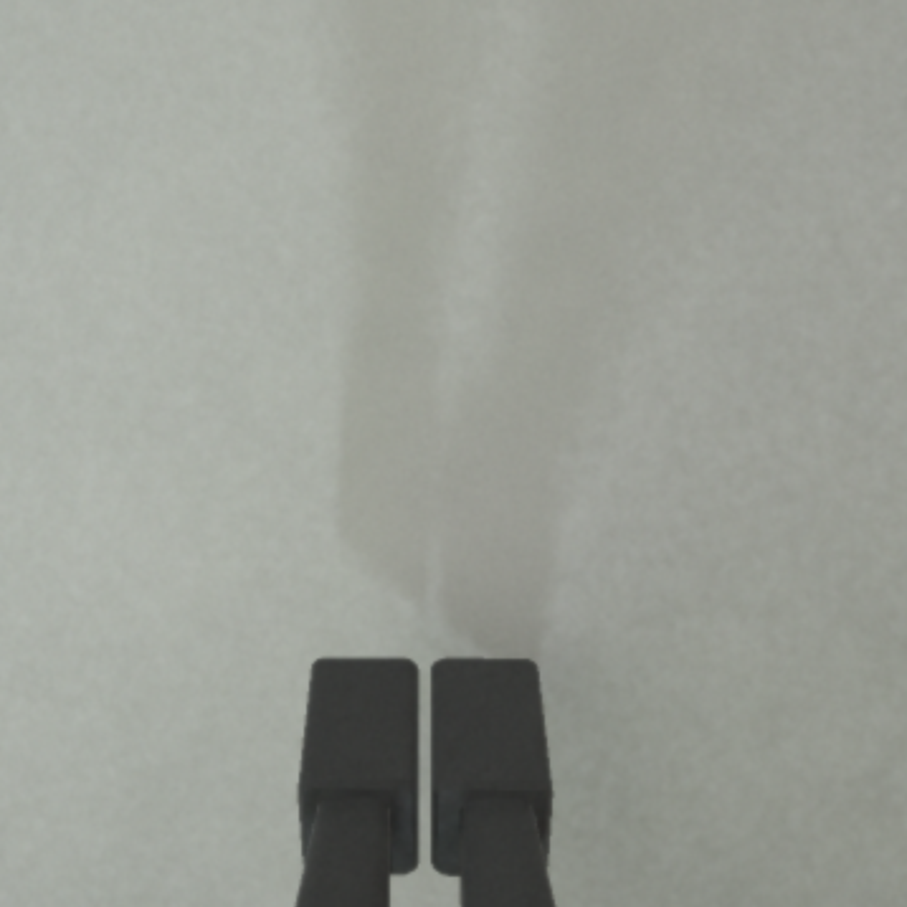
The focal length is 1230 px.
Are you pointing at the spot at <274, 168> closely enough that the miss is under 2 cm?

No

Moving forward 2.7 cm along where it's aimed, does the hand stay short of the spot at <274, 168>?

Yes

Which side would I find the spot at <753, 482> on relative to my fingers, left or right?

Right

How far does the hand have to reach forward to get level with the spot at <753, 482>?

6 mm

